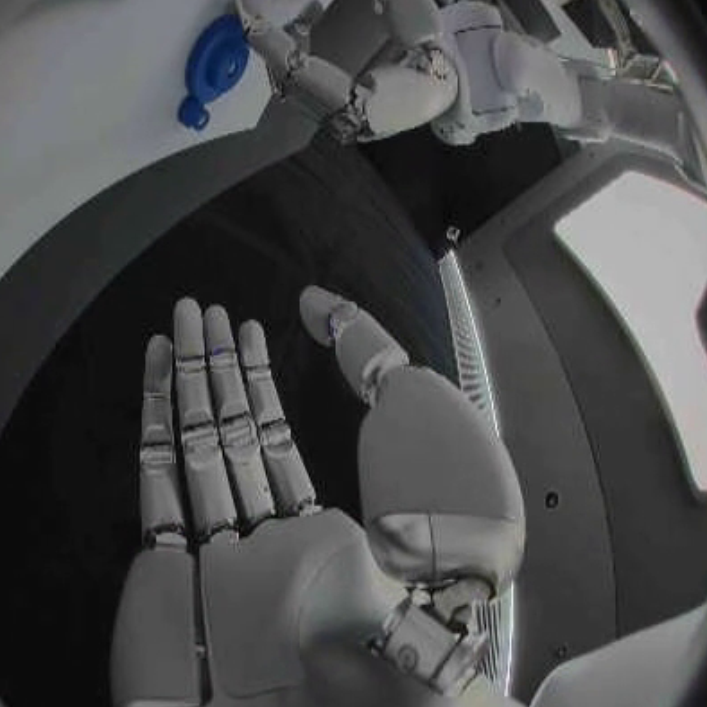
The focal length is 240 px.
pixel x=506, y=203 z distance from camera (centimeters):
230
pixel x=521, y=252 depth from viewpoint (centimeters):
191
direct distance pixel x=512, y=232–pixel x=521, y=252 (centimeters):
32
Euclidean distance pixel x=176, y=130 to pixel x=512, y=309 (centimeters):
220
